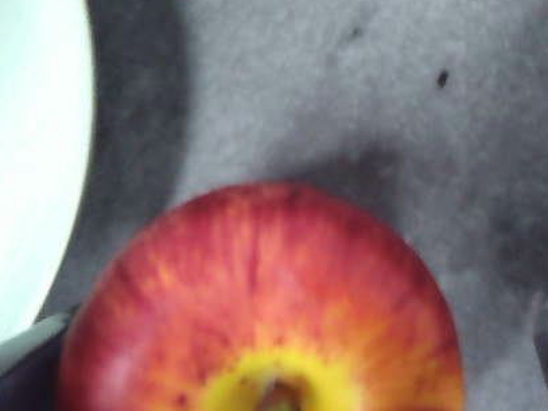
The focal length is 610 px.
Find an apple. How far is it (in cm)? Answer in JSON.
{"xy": [264, 344], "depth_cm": 9.0}
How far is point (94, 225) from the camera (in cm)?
16.0
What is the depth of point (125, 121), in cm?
15.9
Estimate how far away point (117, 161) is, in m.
0.16
